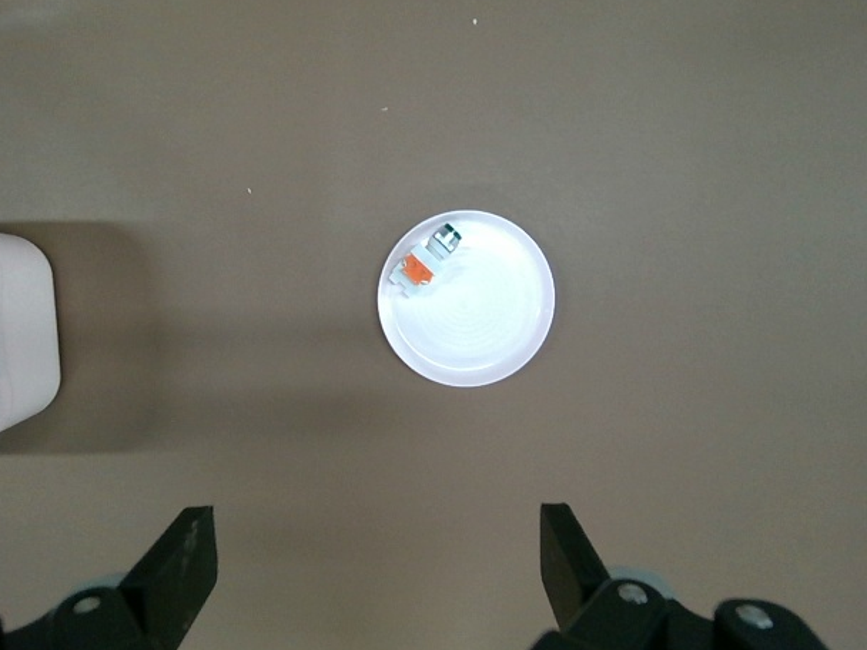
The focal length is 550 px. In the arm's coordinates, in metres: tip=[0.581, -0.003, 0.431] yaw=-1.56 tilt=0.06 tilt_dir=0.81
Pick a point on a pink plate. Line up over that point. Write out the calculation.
Pink plate: at (482, 327)
Going straight down, the gripper lands at: (417, 338)
Offset right in the image ≈ 0.070 m
Offset up in the image ≈ 0.012 m
Image right, in the arm's axes = (cos(yaw), sin(yaw)) = (cos(-1.56), sin(-1.56)) = (0.011, -1.000)
Image up, in the arm's axes = (-sin(yaw), cos(yaw)) = (1.000, 0.011)
Move = offset right · image right + offset up · image up = 0.070 · (0.011, -1.000) + 0.012 · (1.000, 0.011) = (0.013, -0.070) m
Goal = tip + move = (0.581, -0.003) + (0.013, -0.070) = (0.594, -0.073) m
Distance to move = √(0.013² + (-0.070)²) = 0.071 m
Lined up before the move (within 0.02 m)? 0.071 ≥ 0.02, so no
